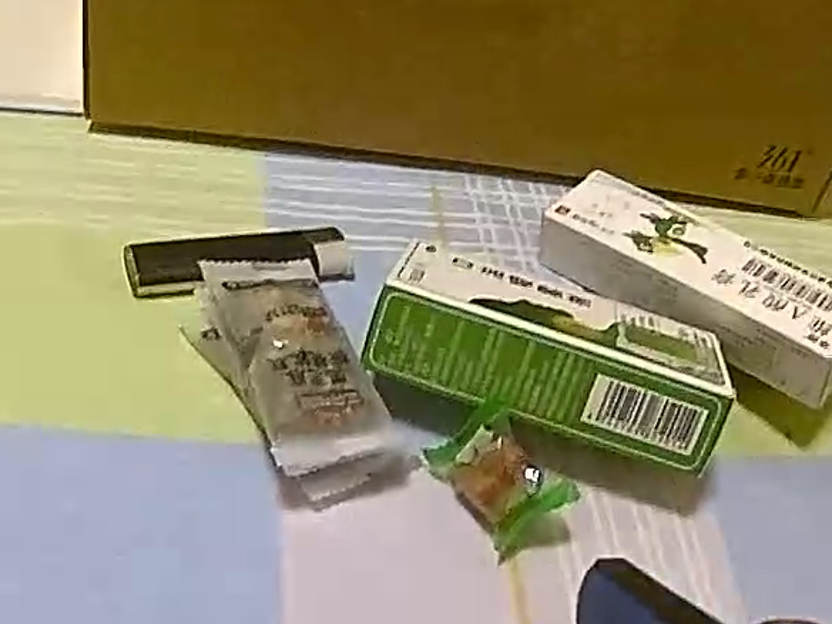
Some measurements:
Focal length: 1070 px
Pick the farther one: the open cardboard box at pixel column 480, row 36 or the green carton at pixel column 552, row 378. open cardboard box
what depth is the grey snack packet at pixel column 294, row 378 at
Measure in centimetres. 31.6
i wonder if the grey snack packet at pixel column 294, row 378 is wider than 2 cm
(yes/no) Yes.
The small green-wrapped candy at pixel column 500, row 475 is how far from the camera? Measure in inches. 12.1
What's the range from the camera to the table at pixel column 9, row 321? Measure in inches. 13.9
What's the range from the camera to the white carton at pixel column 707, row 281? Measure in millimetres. 348
